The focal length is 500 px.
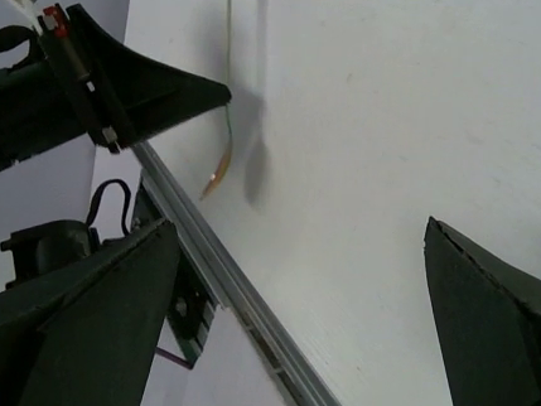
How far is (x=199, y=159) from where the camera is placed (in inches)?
19.98

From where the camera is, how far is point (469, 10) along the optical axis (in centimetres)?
23.6

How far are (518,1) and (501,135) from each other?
0.063m

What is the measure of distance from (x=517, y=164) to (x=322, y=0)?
183mm

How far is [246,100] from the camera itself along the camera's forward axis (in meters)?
0.424

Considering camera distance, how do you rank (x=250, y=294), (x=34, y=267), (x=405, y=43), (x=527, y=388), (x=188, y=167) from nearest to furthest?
(x=527, y=388)
(x=405, y=43)
(x=250, y=294)
(x=34, y=267)
(x=188, y=167)

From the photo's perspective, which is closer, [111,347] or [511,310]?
[511,310]

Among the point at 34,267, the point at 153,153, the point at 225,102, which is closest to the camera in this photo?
the point at 225,102

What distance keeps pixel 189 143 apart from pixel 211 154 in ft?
0.169

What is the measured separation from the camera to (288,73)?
0.371 meters

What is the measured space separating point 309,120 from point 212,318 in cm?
24.1

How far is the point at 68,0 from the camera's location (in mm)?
673

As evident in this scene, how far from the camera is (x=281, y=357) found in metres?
0.404

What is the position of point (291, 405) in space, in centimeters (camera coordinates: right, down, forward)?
(1.7, 15.7, 39.2)

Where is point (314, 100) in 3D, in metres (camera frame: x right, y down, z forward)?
(0.032, -0.073, 0.347)

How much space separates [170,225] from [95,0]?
25.52 inches

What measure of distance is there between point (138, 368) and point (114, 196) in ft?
2.153

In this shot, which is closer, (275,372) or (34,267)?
(275,372)

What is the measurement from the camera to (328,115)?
0.335 metres

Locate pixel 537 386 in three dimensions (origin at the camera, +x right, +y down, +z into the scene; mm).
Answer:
(39, 27, 70)

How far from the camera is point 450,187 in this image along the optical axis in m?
0.255

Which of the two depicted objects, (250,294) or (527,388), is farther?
(250,294)

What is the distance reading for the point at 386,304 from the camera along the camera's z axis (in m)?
0.301
